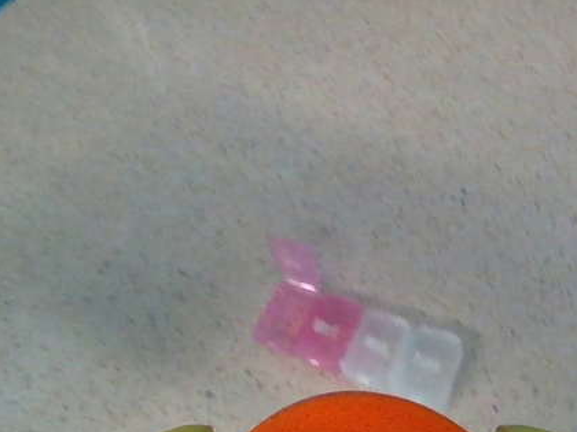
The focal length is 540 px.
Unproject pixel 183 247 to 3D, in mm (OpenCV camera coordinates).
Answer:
(-73, 23, 390)

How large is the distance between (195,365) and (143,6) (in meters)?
0.428

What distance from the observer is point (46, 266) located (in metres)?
0.416

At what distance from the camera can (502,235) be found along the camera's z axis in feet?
1.063

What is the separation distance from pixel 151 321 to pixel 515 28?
36.2 centimetres

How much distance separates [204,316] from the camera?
351mm

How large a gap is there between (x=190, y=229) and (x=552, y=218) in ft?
0.813

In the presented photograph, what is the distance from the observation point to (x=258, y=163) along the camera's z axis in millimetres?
419

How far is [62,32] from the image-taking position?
61.8 centimetres

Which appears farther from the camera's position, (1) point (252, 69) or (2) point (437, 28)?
(1) point (252, 69)

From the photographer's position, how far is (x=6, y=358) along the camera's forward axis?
37.5 centimetres

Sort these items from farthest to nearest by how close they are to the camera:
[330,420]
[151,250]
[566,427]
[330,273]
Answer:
[151,250]
[330,273]
[566,427]
[330,420]

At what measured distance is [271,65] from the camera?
48.7cm

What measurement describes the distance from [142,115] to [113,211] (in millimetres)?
104

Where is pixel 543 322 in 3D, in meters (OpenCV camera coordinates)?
(0.142, 0.060, 0.284)

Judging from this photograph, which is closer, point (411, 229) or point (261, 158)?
point (411, 229)

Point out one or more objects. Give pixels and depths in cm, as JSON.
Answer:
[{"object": "small pill box", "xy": [359, 332], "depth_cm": 28.9}]

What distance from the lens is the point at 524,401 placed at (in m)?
0.262
